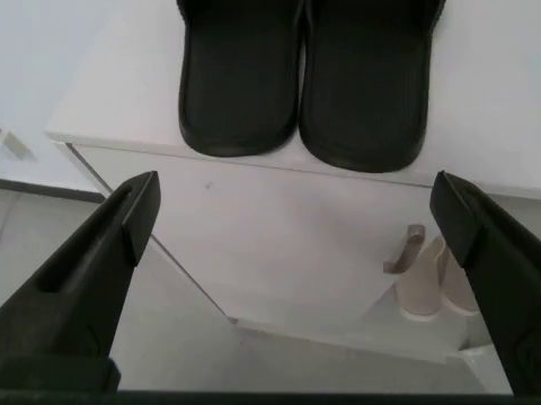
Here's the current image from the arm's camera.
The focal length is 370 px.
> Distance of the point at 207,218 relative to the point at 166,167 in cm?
roughly 8.2 centimetres
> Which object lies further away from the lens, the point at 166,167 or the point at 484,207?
the point at 166,167
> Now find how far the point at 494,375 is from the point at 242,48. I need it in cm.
roughly 78.6 centimetres
